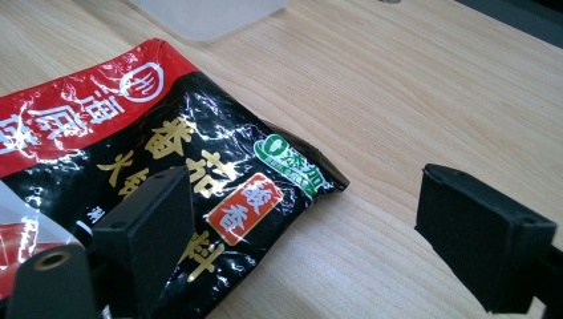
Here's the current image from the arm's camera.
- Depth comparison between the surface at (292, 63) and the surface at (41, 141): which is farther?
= surface at (292, 63)
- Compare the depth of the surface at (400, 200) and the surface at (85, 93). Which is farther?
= surface at (400, 200)
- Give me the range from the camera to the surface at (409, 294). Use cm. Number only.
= 14.8
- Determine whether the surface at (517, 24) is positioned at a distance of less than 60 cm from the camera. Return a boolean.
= False
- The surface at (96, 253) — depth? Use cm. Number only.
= 6.2
